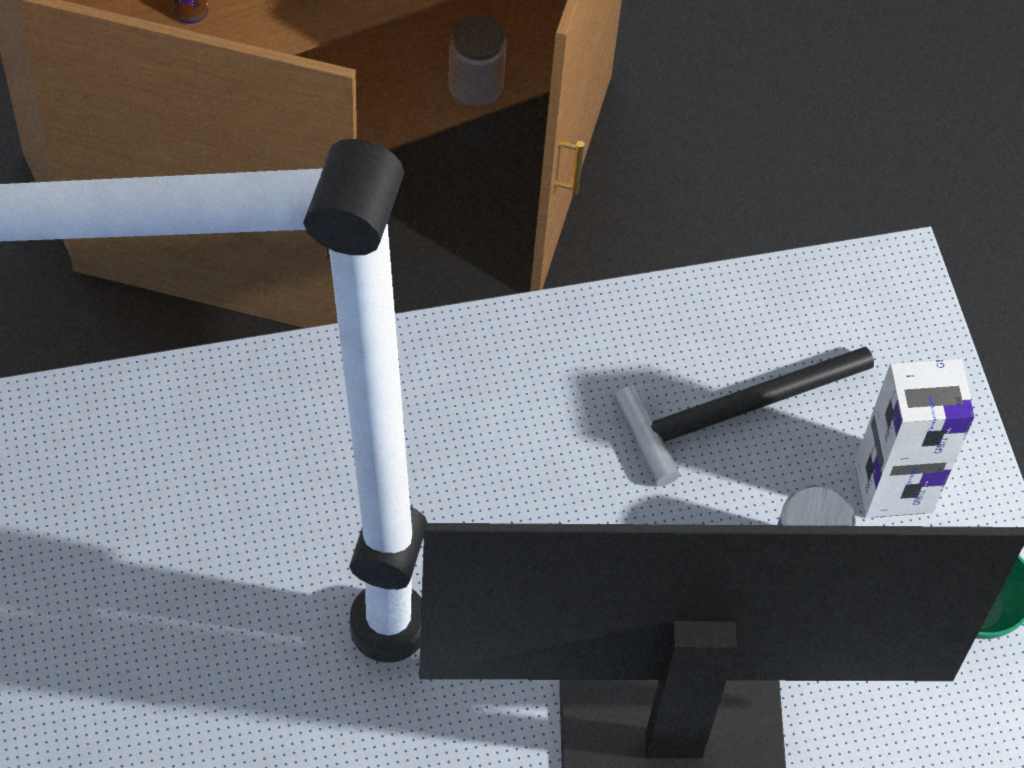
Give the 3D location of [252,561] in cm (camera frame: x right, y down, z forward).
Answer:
(-26.4, 18.1, 245.9)

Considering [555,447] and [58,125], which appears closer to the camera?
[555,447]

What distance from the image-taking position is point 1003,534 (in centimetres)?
200.4

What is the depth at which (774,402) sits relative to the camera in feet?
8.424

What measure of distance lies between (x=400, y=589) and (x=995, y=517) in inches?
25.67

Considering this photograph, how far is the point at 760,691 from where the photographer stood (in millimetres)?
2402

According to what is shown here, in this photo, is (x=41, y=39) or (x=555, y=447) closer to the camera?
(x=555, y=447)

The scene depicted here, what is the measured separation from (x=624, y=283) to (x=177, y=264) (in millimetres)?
1072

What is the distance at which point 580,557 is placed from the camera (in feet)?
6.654

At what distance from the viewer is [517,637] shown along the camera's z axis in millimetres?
2169

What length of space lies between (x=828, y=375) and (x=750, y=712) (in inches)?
15.53

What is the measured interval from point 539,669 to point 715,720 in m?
0.242

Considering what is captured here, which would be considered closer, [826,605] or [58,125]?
[826,605]

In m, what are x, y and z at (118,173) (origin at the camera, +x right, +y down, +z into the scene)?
(-0.546, -0.292, 3.354)

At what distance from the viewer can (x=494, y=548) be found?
2011 millimetres

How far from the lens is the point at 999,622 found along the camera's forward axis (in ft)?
8.053

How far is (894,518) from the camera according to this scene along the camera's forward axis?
2517 millimetres
